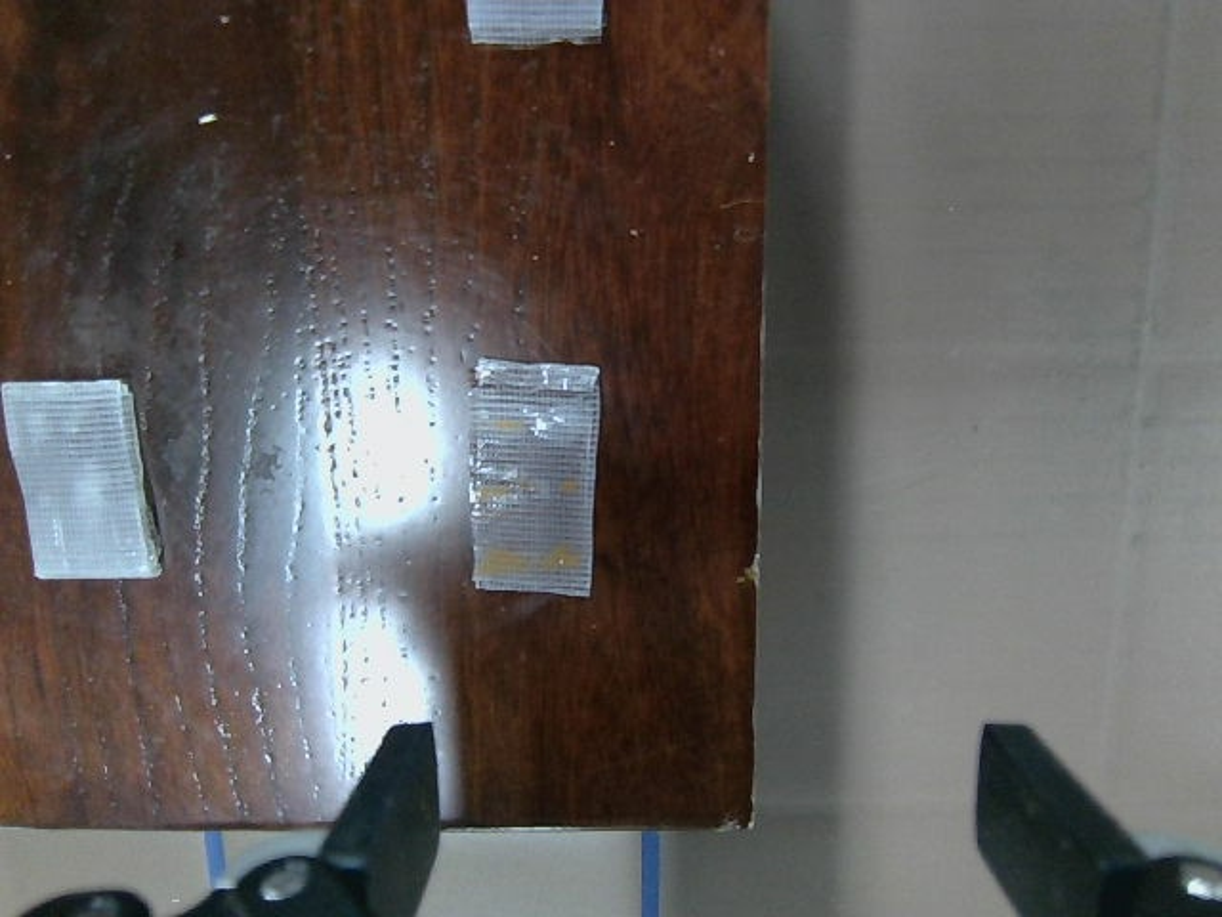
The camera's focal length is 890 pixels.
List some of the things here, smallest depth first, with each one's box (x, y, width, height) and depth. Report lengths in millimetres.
brown wooden board: [0, 0, 766, 827], 216 mm
clear mesh tape piece: [470, 359, 130, 237], 223 mm
clear mesh tape piece: [0, 380, 160, 199], 224 mm
blue tape strip: [642, 831, 19, 86], 466 mm
blue tape strip: [204, 831, 23, 57], 468 mm

